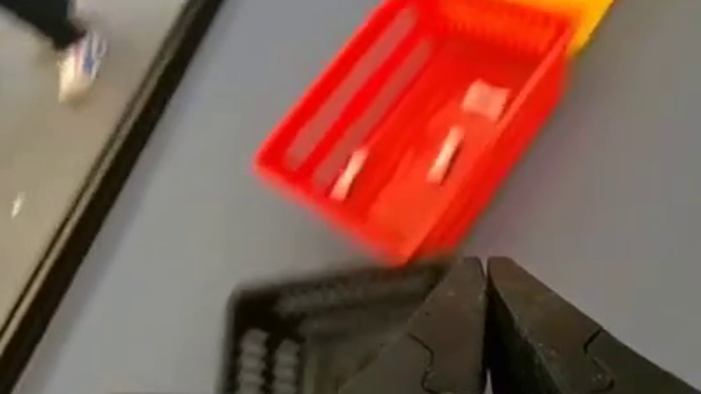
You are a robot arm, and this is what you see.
(1) In three-dimensional space, how far apart are the point at column 150, row 98 and the point at column 518, row 133? (in inches)
Solution: 11.6 in.
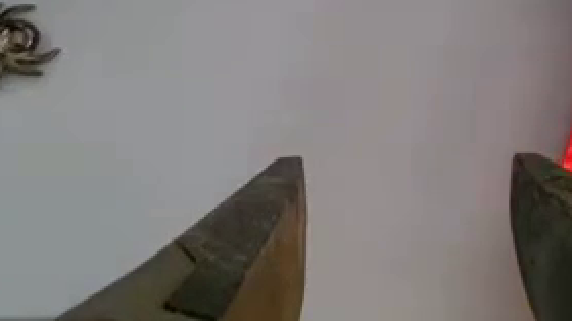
(2) In three-dimensional space, how far apart are the point at column 499, row 39 and the point at column 293, row 307? (in inches)
Solution: 7.8 in.
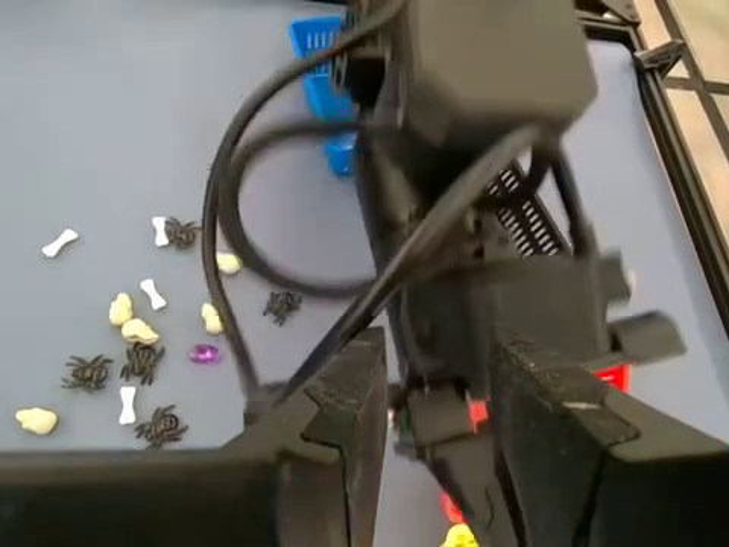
(3) In three-dimensional space, how far apart are the point at column 312, row 101 and the point at column 392, row 99? (in inches)
Solution: 13.0 in.
